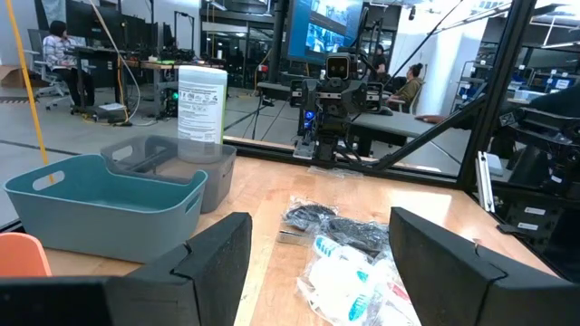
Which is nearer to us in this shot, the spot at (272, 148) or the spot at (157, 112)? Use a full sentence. When the spot at (272, 148) and the spot at (157, 112) are compared by distance to the camera, the closer is the spot at (272, 148).
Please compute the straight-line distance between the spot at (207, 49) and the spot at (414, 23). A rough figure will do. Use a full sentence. From the spot at (207, 49) to the spot at (414, 23) it is 317cm.
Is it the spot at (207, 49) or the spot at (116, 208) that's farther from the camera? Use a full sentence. Of the spot at (207, 49) and the spot at (116, 208), the one farther from the camera is the spot at (207, 49).
